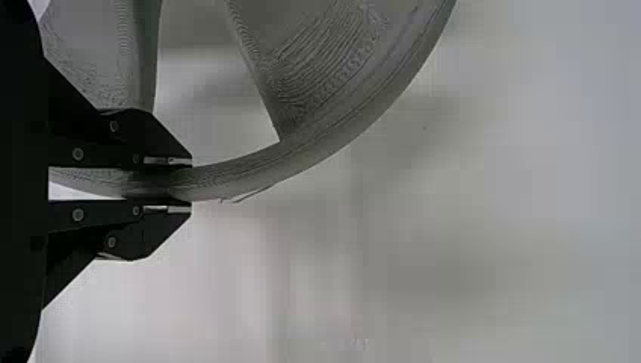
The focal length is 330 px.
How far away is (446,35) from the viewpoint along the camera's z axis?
0.281 metres

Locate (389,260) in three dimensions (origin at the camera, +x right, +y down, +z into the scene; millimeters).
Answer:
(55, 62, 266)

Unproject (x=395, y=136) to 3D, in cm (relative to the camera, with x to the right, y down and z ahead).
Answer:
(6.1, -4.0, 27.3)

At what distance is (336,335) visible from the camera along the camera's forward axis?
0.858 feet

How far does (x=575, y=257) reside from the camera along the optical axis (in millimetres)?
272

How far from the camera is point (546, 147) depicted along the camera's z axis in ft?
0.904

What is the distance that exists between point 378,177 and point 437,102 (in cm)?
8.2

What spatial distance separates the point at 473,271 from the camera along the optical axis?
0.268 meters

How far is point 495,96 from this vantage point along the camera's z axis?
0.909 ft

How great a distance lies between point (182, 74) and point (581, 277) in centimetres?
37.4

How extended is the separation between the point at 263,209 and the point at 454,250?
0.160 m

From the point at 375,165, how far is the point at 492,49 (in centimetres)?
14.5

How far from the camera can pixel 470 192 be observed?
272 mm

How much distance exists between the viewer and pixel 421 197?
0.887 feet

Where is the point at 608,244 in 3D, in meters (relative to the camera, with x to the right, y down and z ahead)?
(0.243, 0.051, 0.273)

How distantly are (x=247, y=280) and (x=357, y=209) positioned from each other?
106 mm

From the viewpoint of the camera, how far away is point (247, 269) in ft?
0.861

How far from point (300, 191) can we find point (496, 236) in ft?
0.550
